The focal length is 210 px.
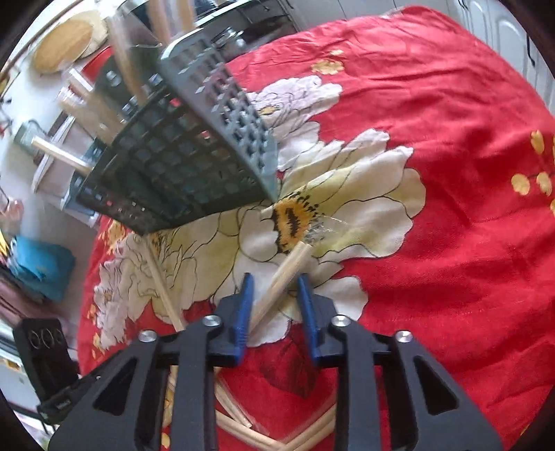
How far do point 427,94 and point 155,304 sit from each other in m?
0.300

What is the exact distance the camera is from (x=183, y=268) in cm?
15.7

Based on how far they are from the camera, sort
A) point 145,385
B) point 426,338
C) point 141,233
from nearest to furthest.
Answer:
point 145,385
point 426,338
point 141,233

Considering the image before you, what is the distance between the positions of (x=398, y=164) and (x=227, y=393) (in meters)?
0.174

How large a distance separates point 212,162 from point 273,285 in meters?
0.079

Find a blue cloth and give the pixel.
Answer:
(42, 271)

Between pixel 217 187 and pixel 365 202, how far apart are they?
0.095 m

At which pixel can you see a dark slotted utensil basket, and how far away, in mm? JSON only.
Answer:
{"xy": [180, 167], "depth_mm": 120}

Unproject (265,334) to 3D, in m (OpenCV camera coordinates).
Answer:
(-0.006, 0.062, 0.112)

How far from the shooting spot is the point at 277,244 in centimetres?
12.9

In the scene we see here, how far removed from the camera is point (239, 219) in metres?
0.145

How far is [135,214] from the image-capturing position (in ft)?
0.568

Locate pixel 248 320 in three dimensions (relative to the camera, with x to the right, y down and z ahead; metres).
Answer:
(-0.013, 0.044, 0.094)

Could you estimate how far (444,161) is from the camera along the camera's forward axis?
0.292ft

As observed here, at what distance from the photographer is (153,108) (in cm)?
7.9

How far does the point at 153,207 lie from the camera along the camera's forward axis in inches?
6.41

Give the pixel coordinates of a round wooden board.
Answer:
(66, 42)

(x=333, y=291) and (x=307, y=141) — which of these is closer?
(x=333, y=291)

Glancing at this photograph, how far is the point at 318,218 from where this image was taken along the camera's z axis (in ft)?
0.407

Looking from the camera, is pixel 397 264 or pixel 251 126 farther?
pixel 251 126
